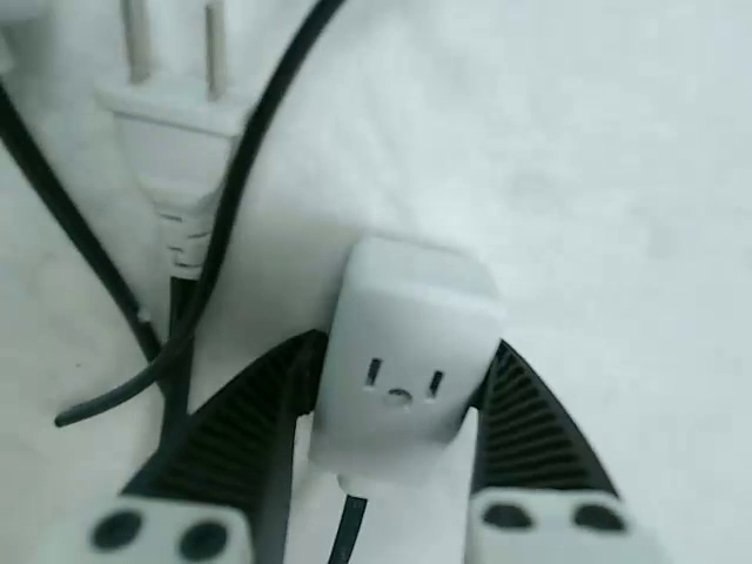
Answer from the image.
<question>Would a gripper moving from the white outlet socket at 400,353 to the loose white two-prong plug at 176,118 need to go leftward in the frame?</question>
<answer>Yes.</answer>
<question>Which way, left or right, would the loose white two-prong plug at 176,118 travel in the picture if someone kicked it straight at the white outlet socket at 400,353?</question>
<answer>Right.</answer>
